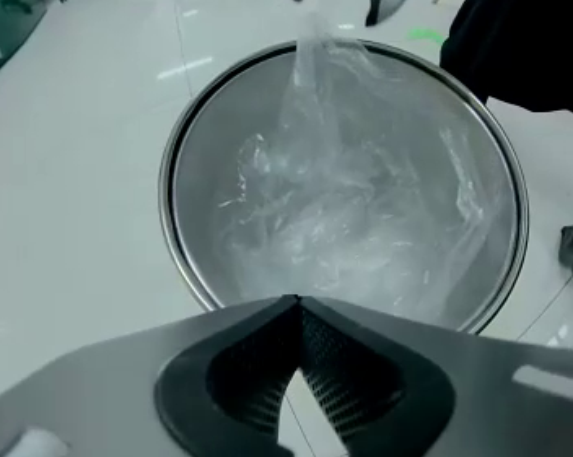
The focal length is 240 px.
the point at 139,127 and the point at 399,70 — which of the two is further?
the point at 139,127

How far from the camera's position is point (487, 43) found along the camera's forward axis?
0.237 metres

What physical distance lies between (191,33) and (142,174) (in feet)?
1.803

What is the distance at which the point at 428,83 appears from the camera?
16.6cm

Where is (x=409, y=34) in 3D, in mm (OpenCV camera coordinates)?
(405, -613, 585)

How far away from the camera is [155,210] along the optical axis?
17.77 inches

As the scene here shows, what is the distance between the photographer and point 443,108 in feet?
0.548

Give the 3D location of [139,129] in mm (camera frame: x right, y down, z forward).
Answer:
(-363, -229, 514)

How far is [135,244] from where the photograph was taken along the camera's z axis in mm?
435

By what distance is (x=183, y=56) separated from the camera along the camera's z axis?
1.928 feet

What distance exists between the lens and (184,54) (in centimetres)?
59.0

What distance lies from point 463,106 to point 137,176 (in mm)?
568

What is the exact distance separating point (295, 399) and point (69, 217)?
22.80 inches

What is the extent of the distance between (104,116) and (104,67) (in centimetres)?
26.9

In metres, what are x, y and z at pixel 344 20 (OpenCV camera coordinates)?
(0.193, -0.682, 0.616)

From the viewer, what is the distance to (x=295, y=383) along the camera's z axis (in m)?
0.359

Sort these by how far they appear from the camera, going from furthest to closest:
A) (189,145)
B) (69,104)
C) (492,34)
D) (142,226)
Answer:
(69,104) → (142,226) → (492,34) → (189,145)

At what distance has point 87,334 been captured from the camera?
0.389m

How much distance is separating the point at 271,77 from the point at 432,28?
87.7cm

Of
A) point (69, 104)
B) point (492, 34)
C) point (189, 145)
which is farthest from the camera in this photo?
point (69, 104)

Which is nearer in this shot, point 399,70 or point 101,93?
point 399,70

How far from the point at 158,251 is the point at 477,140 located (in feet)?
1.605

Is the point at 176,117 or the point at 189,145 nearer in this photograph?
the point at 189,145
